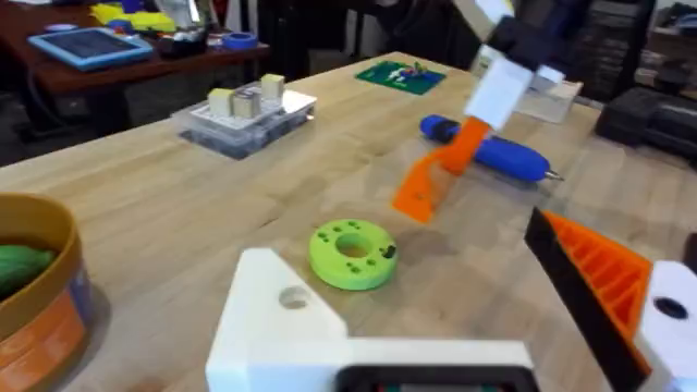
Compute the depth of point [650, 172] in camera coordinates. In millimeters, please. A rough figure will do. Return JSON. -> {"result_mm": 610}
Give the 3D distance separating point [445, 71] and point [367, 161]. In millimeters, please. A rough figure will do. Return JSON. -> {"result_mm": 509}
Can you tell how far point [320, 121] is from the camera? In millimeters, please. A rough figure will do. Return JSON. -> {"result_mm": 668}
Depth estimate for point [343, 274], please. In millimeters, please. A rough figure will do. Return JSON. -> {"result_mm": 364}
